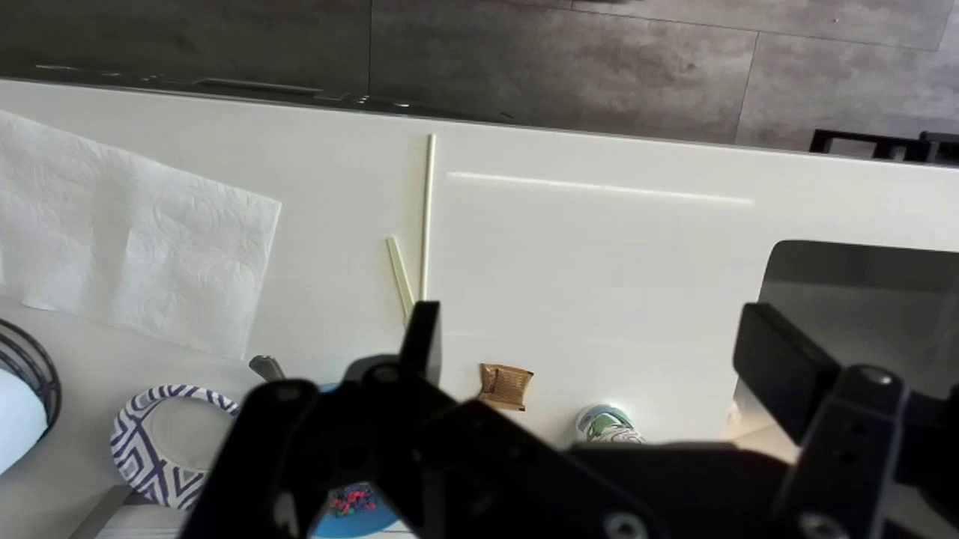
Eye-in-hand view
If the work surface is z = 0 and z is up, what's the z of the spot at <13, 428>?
2.9 inches.
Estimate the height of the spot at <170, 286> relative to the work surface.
0.0 inches.
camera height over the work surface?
20.9 inches.
